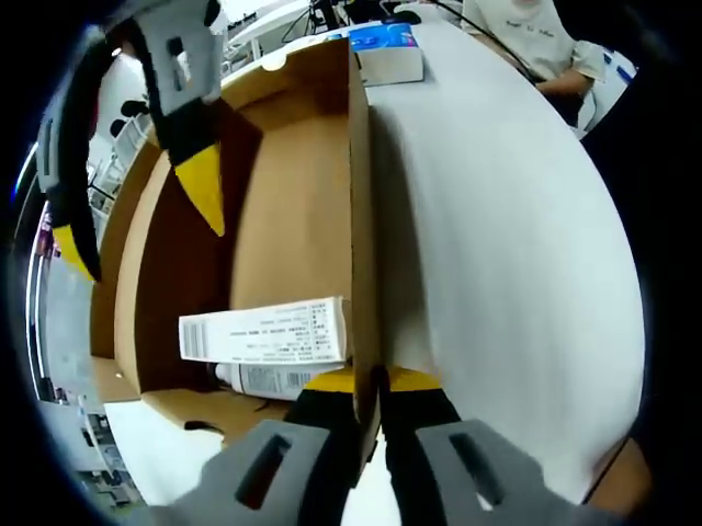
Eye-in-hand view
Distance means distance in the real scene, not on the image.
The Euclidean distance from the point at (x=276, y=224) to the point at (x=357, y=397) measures 17 cm.
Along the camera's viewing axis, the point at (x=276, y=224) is 19 cm out.
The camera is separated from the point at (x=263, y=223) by 20 cm.
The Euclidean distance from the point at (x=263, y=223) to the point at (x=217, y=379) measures 15 cm.
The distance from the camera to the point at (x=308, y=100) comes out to 20 cm.
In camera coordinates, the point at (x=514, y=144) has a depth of 17 cm.
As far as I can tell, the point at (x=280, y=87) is 18 cm from the camera.
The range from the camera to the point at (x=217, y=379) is 14 cm.
